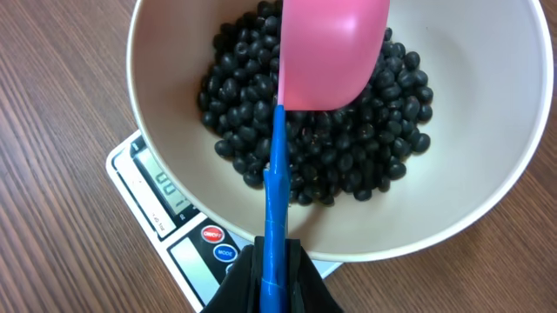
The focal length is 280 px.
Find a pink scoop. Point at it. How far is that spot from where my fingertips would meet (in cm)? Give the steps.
Where the fingertips would meet: at (274, 259), depth ≈ 9.5 cm
Pink scoop: at (333, 29), depth ≈ 9.0 cm
Ahead = object depth - fingertip depth = 9.0 - 9.5 = -0.5 cm
Right of the fingertips ≈ 1.9 cm
Down from the fingertips ≈ -7.5 cm
Straight-line distance = √(ahead² + right² + down²) = √((-0.5)² + 1.9² + (-7.5)²) = 7.8 cm
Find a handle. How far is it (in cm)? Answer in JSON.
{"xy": [273, 298], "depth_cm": 6.4}
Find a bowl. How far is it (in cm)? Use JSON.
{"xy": [479, 39], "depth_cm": 13.5}
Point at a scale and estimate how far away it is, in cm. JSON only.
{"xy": [197, 248], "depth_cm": 18.0}
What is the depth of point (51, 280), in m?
0.197
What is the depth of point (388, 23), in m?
0.170
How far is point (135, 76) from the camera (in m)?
0.112
